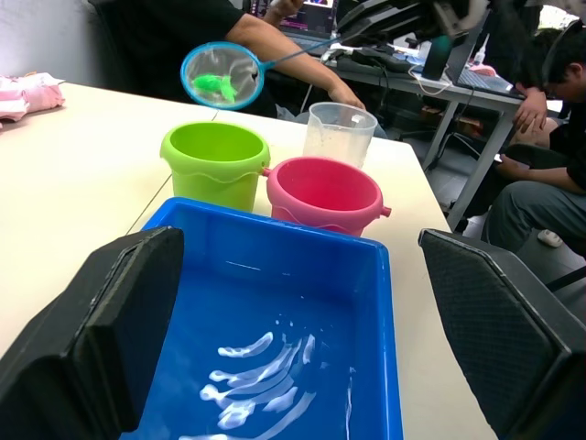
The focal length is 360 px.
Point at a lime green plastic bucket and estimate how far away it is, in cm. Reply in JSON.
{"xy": [236, 151], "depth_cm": 42.6}
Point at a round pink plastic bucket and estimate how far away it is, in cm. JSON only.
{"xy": [322, 192], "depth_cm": 39.5}
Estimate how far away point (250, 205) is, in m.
0.39
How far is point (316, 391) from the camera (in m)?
0.25
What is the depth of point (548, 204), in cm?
97.7
